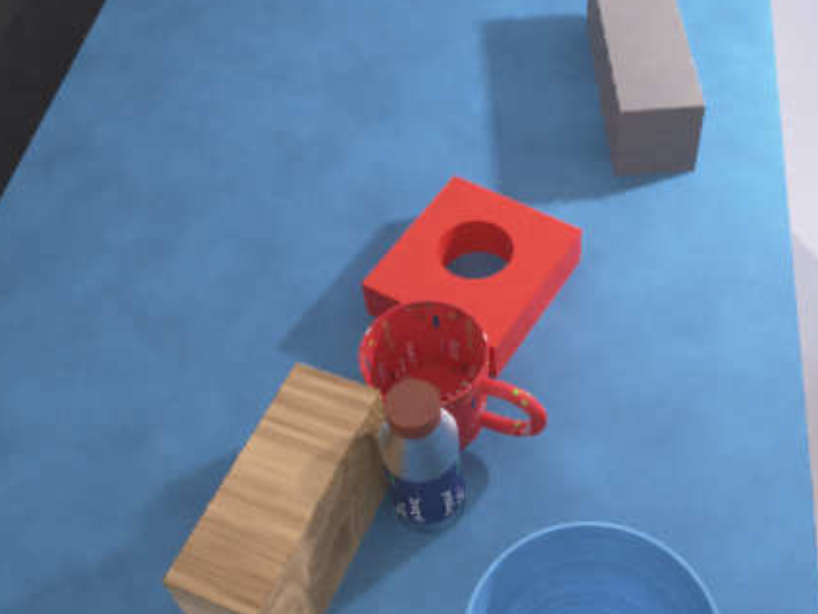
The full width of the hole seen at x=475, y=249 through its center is 5 cm.
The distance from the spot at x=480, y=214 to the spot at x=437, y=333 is 11 cm.
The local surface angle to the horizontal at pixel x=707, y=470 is 0 degrees.
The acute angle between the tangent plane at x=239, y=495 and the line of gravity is 90 degrees.
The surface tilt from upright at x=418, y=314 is 3 degrees.
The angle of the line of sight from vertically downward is 37 degrees.
